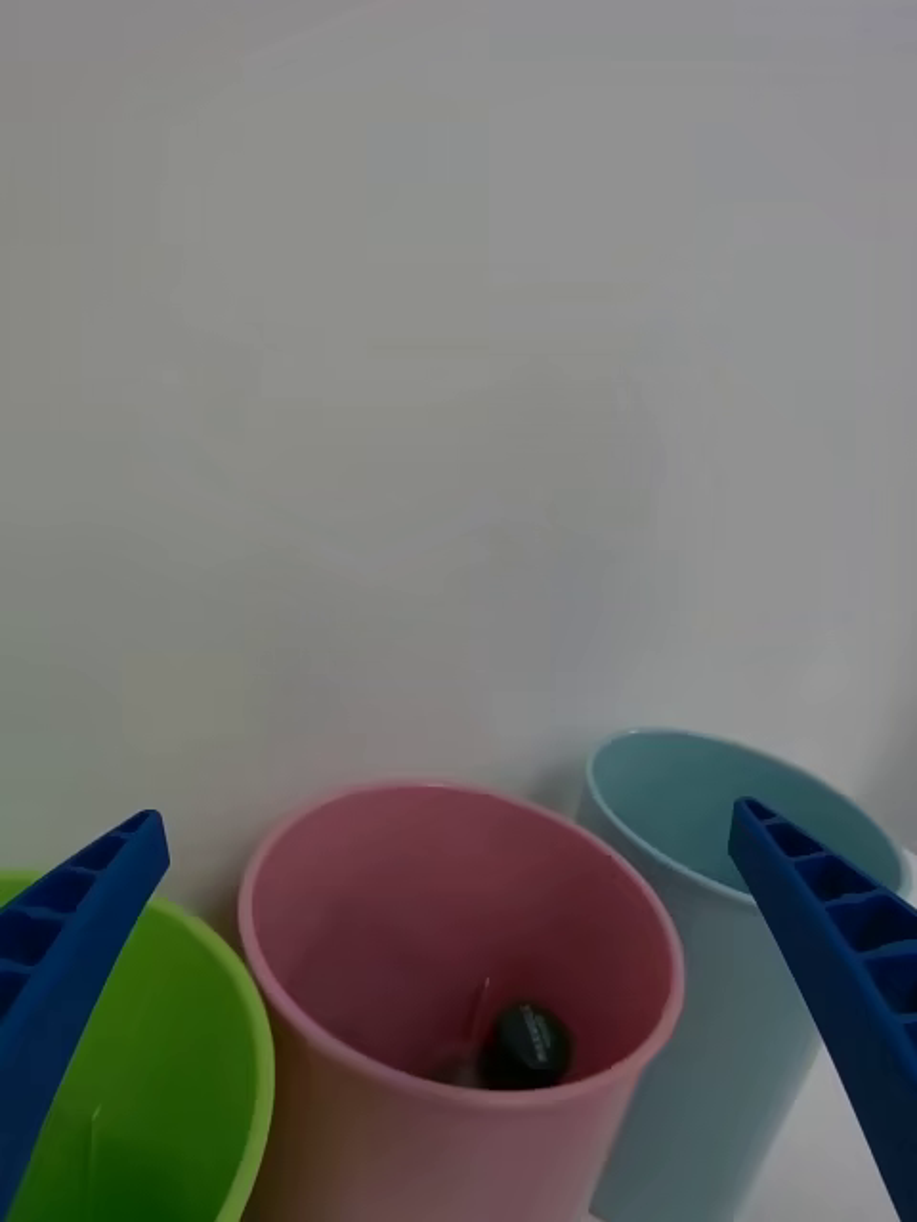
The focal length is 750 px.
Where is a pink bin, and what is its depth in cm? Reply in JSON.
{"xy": [373, 940], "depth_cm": 36.1}
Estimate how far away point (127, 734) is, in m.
0.278
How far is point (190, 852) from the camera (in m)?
0.316
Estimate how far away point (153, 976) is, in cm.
25.2
